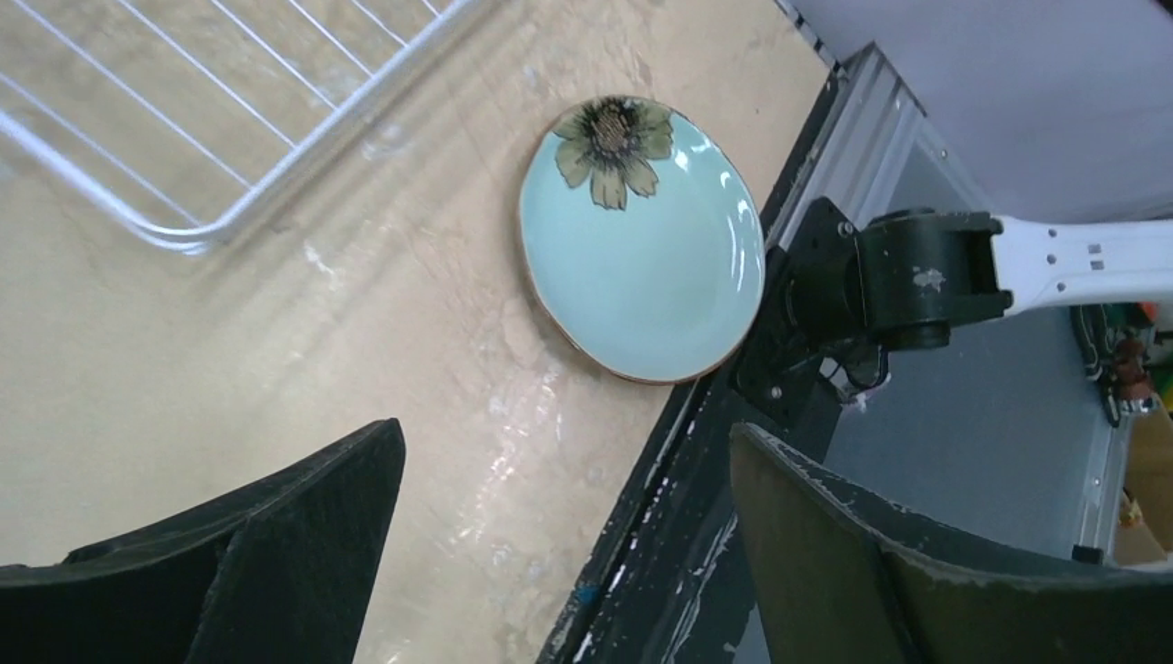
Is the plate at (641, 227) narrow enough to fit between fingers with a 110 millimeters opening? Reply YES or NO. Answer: NO
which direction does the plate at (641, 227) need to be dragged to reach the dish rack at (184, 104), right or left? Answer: Left
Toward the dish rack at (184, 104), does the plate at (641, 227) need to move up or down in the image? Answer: Up
